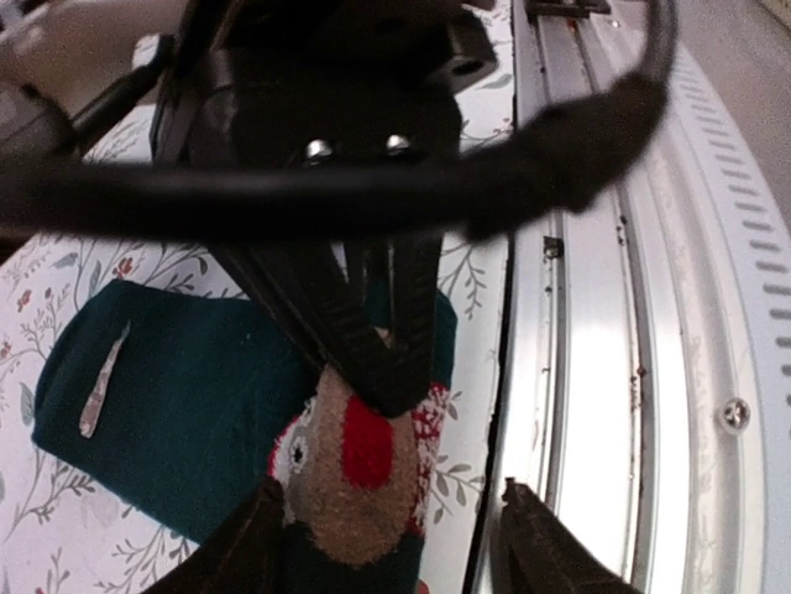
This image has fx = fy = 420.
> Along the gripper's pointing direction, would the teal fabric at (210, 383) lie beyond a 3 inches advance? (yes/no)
no
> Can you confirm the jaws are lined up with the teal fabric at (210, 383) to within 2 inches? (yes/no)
no
